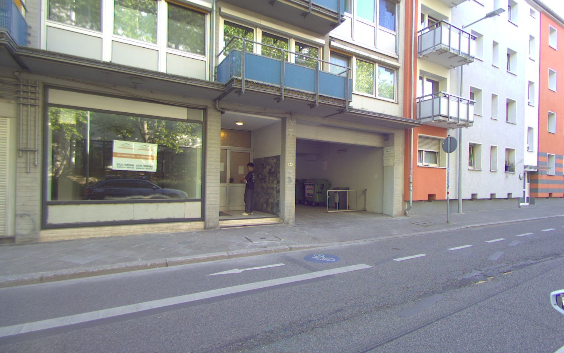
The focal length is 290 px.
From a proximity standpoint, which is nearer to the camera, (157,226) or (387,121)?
(157,226)

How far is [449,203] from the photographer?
1424 cm

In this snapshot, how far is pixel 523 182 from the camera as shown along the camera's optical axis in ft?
62.1

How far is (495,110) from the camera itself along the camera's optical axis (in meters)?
16.1

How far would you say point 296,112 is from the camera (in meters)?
9.66

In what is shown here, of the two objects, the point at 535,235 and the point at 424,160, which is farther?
the point at 424,160

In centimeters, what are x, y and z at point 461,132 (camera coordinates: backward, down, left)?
(-1438, -221, -882)

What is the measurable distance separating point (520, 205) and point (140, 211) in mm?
20477

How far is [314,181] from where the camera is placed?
15199mm

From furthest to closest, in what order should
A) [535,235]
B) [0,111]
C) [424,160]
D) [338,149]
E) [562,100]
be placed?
[562,100]
[338,149]
[424,160]
[535,235]
[0,111]

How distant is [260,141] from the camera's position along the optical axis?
35.7 feet

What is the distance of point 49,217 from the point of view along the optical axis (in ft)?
21.4

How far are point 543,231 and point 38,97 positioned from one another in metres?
14.2

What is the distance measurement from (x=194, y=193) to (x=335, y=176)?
8.68 m

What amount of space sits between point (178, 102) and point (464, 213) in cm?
1256

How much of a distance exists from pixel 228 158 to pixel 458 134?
36.0 ft

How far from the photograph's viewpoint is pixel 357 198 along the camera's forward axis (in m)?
14.1

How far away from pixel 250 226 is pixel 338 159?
8.15 meters

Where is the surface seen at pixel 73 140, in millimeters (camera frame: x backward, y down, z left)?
(-12830, -1630, 9346)

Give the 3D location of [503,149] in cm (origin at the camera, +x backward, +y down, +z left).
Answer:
(-1719, -167, -1303)

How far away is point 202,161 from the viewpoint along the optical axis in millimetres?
8129

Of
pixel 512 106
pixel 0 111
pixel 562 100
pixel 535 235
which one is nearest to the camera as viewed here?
pixel 0 111

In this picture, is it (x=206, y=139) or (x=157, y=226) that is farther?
(x=206, y=139)
